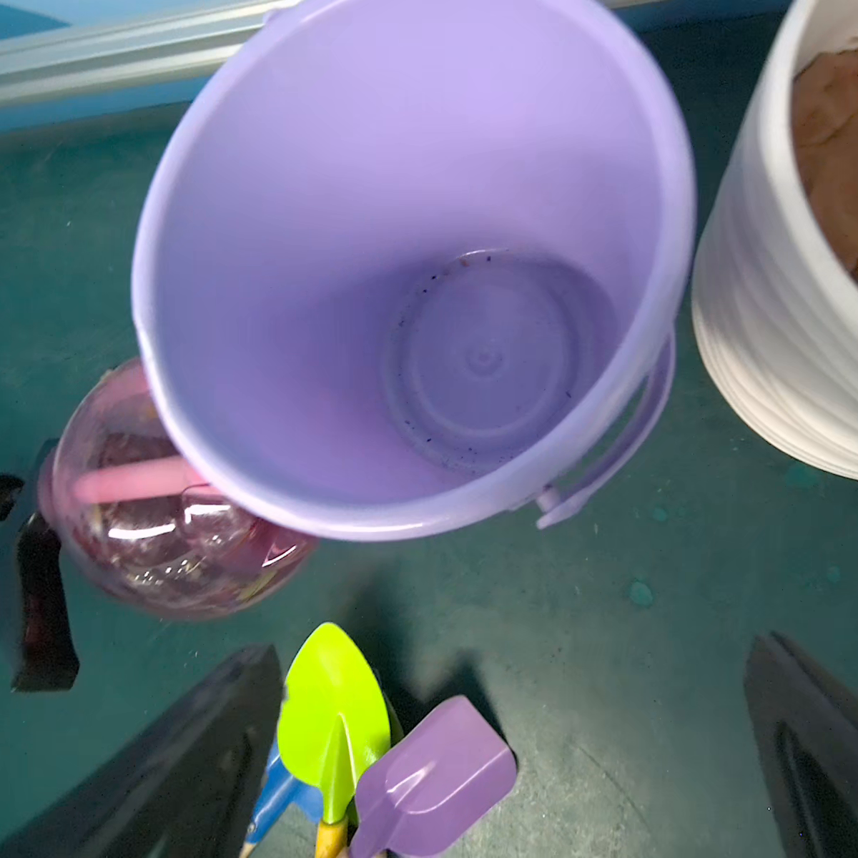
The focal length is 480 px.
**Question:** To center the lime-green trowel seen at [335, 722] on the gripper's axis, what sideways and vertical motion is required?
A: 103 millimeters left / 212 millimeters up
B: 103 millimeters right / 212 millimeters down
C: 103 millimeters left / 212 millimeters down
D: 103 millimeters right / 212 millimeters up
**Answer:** C

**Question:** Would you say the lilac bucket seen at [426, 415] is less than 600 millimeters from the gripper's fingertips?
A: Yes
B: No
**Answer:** A

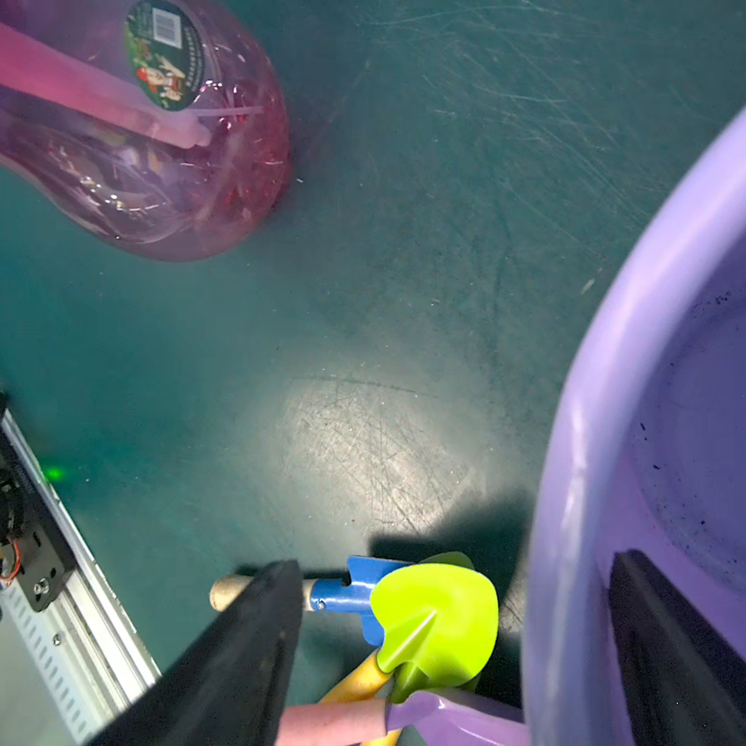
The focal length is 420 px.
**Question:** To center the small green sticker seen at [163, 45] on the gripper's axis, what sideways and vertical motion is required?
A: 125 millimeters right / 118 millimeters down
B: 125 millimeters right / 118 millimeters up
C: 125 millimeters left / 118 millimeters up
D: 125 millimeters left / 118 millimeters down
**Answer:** C

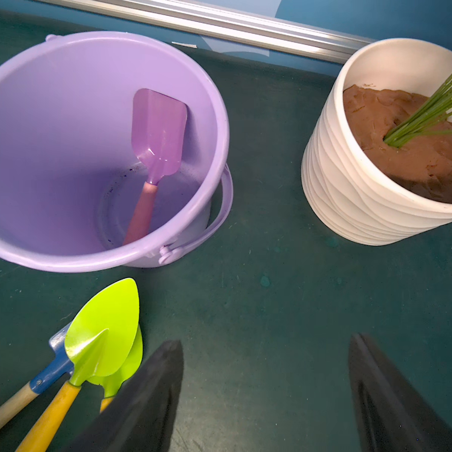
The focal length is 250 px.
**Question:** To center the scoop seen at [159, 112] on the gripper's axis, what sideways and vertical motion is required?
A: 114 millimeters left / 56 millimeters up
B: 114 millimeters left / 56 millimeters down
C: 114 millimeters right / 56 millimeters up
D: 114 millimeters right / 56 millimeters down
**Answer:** A

